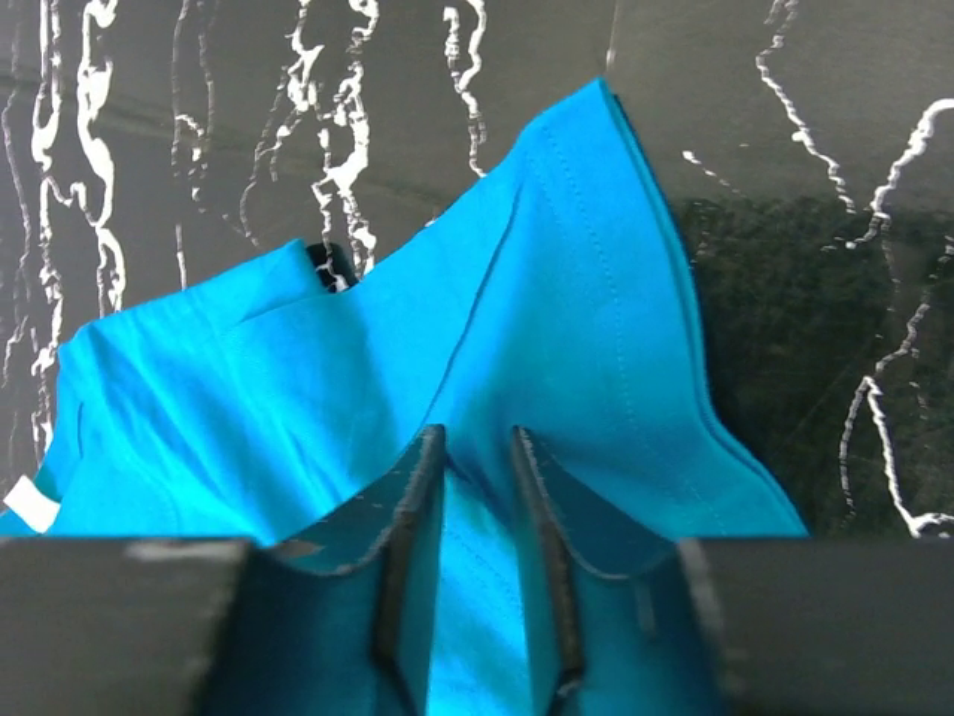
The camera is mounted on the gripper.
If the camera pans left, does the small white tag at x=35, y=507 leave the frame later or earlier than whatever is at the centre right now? later
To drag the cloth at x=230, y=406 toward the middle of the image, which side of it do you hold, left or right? right
